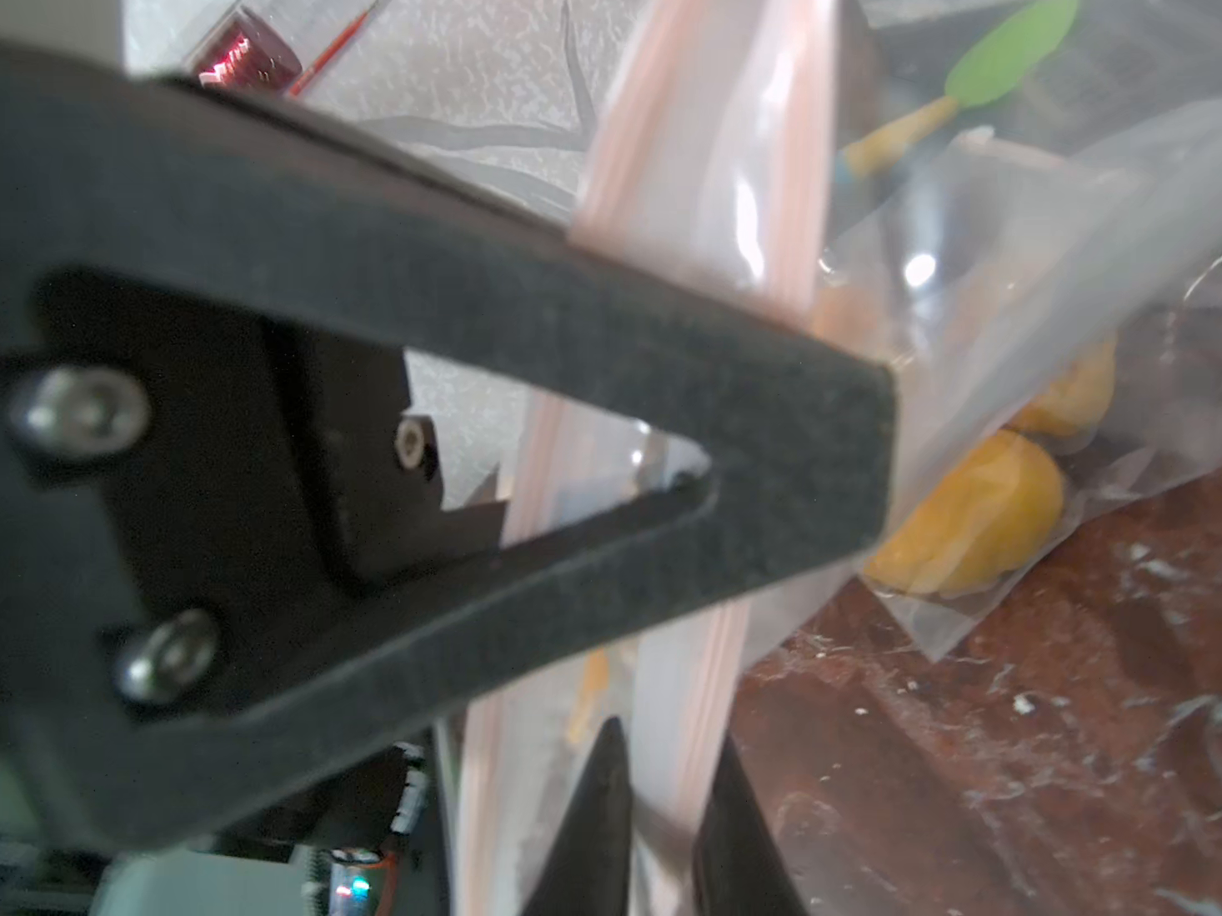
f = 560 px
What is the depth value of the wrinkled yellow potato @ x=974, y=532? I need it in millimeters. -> 219
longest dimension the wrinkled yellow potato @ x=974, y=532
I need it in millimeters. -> 74
